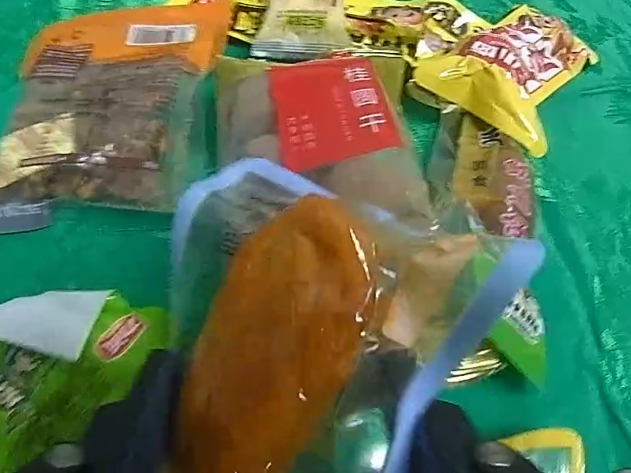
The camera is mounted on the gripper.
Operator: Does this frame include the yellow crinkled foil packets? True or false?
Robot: true
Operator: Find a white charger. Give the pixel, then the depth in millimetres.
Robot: not in frame
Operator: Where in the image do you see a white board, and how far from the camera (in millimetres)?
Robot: no white board in this image
